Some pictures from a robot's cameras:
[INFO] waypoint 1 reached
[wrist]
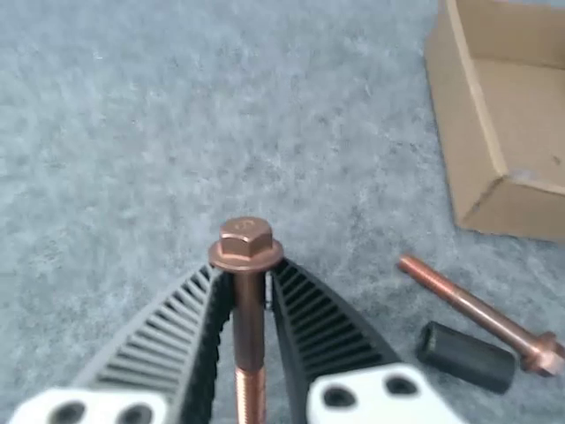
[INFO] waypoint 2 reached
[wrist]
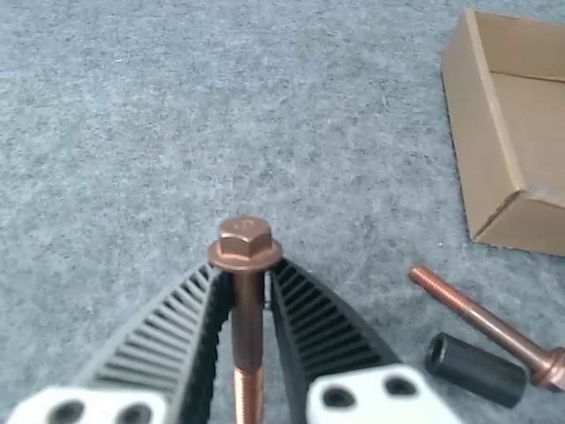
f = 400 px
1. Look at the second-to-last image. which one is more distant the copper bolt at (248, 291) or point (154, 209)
Point (154, 209)
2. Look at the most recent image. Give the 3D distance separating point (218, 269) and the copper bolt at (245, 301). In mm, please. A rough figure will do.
Roughly 13 millimetres
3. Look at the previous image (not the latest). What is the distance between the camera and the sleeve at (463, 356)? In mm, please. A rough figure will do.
Roughly 151 millimetres
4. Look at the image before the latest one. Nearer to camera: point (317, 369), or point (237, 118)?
Point (317, 369)
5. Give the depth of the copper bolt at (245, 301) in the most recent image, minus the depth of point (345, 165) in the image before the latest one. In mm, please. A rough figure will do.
-94 millimetres
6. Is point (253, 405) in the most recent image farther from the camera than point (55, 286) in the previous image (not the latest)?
Nope
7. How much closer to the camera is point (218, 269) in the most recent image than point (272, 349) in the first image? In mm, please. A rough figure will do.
48 millimetres
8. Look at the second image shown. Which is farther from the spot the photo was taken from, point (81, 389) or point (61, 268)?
Point (61, 268)
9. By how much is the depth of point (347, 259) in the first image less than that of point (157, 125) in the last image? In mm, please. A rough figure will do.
32 millimetres
